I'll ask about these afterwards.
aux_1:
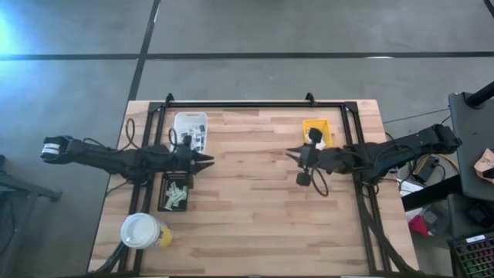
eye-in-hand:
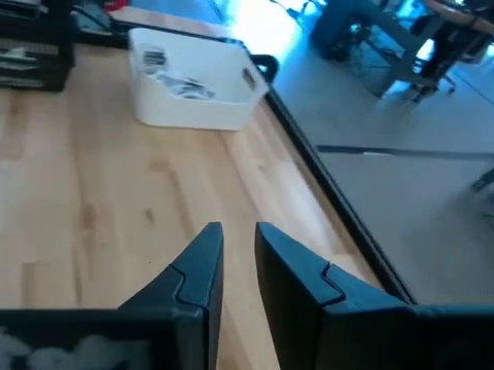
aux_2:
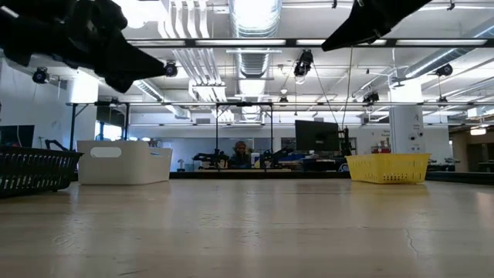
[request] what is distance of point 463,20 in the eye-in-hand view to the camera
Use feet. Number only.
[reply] 9.0
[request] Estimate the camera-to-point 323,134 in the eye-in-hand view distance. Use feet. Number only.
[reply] 7.8
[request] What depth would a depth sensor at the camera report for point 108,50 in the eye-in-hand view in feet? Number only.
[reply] 1.8
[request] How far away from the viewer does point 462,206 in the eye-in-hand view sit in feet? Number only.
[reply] 8.1
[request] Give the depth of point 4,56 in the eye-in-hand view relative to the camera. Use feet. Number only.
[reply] 1.2
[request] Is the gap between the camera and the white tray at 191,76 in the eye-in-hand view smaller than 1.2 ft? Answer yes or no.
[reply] no
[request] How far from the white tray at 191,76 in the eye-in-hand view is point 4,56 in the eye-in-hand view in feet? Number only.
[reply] 0.9
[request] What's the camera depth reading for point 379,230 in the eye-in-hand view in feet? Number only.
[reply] 6.4
